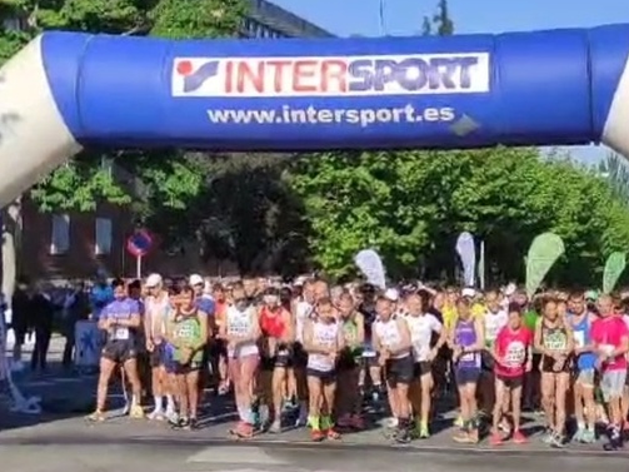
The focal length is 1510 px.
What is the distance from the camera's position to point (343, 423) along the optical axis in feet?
53.5

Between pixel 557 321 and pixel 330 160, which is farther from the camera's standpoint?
pixel 330 160

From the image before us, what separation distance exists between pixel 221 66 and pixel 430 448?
13.8 ft

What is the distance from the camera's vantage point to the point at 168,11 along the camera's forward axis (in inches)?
1423

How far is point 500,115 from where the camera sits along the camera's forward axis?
14.0 metres

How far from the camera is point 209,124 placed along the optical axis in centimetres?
1460

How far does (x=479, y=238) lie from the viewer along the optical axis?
50340 millimetres

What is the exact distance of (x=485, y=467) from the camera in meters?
13.4

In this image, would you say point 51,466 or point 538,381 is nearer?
point 51,466

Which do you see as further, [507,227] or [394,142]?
[507,227]

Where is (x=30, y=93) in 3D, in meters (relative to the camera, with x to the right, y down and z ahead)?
(-2.68, -1.35, 14.55)

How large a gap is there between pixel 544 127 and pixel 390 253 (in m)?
31.8

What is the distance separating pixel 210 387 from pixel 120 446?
21.9ft

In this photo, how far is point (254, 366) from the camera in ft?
51.6

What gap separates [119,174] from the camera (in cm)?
4171

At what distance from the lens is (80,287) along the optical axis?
31315mm

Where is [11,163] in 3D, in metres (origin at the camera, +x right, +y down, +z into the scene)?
(-2.87, -0.69, 14.60)

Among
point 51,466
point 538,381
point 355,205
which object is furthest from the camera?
point 355,205

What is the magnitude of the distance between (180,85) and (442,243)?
112 ft

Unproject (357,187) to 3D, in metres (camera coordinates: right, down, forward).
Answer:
(1.28, -1.46, 45.36)

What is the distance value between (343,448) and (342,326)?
1386mm

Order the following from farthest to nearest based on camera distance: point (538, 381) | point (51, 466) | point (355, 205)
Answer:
1. point (355, 205)
2. point (538, 381)
3. point (51, 466)

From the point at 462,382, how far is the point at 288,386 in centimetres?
206
